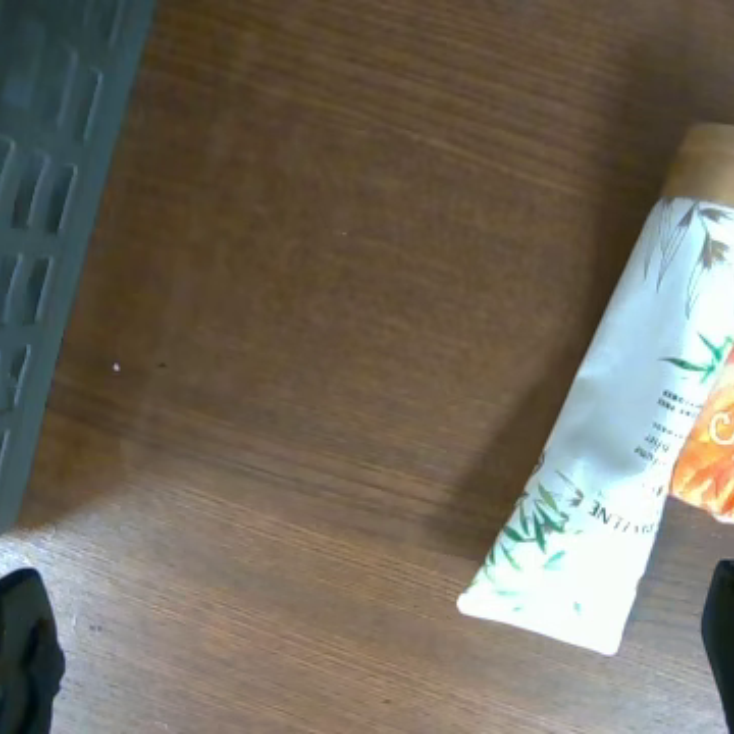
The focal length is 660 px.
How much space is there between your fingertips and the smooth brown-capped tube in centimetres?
18.1 centimetres
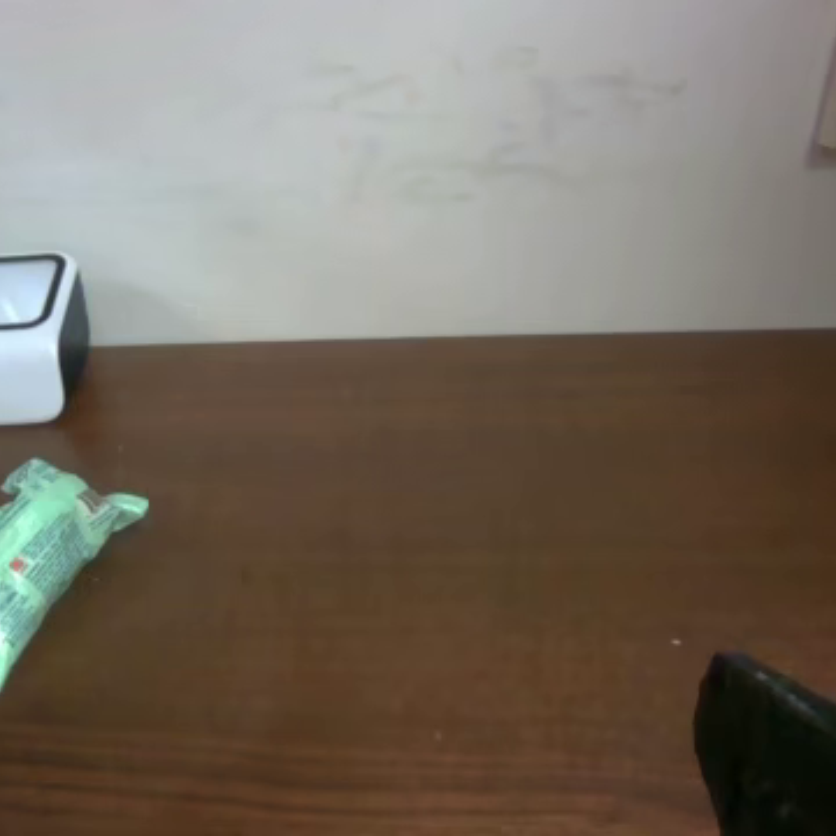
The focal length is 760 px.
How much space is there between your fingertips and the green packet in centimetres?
26.4 centimetres
